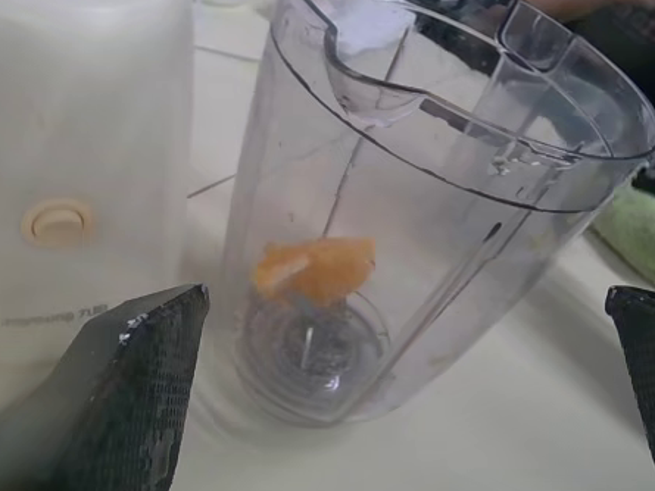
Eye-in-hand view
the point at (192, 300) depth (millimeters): 95
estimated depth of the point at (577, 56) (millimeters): 206
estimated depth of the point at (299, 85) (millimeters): 138
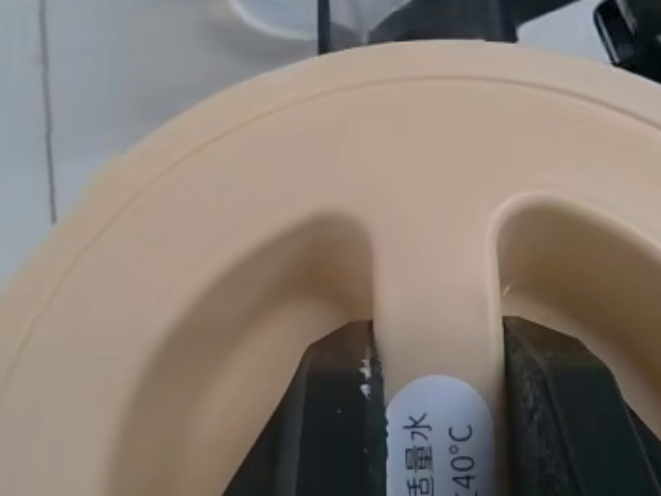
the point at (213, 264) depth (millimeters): 100
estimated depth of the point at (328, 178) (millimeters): 103
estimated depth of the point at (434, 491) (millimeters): 80
